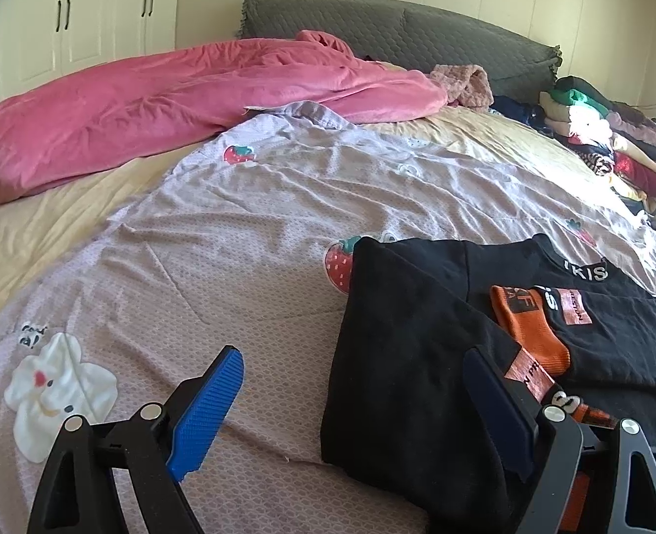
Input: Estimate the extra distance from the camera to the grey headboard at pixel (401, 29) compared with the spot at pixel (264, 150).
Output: approximately 957 millimetres
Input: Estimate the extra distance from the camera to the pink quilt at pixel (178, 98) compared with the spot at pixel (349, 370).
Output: approximately 384 millimetres
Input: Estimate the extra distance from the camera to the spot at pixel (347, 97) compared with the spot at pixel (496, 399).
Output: approximately 628 millimetres
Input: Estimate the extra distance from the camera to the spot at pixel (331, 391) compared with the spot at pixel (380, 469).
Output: approximately 38 millimetres
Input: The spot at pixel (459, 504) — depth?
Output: approximately 102 millimetres
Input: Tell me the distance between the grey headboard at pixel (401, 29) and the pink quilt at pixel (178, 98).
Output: approximately 1639 millimetres
